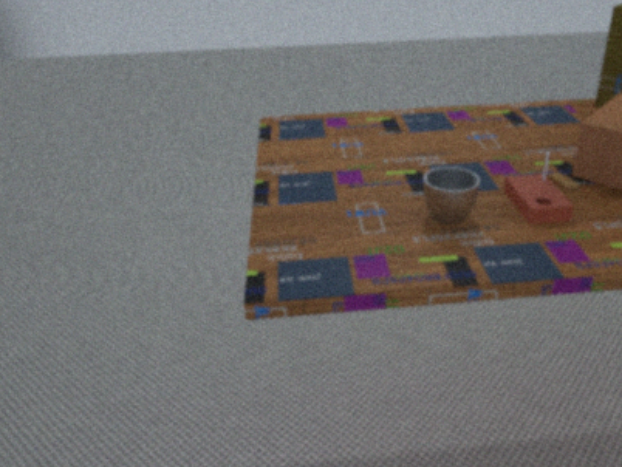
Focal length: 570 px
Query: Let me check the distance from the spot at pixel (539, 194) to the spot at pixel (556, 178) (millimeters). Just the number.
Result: 105
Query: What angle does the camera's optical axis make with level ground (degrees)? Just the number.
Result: 32
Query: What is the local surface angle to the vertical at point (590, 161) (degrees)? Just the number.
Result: 0
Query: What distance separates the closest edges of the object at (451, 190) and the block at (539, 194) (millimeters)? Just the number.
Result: 73
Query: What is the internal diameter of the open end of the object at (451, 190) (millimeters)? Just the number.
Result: 75
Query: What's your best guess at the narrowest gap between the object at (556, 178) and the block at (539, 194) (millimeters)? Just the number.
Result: 31
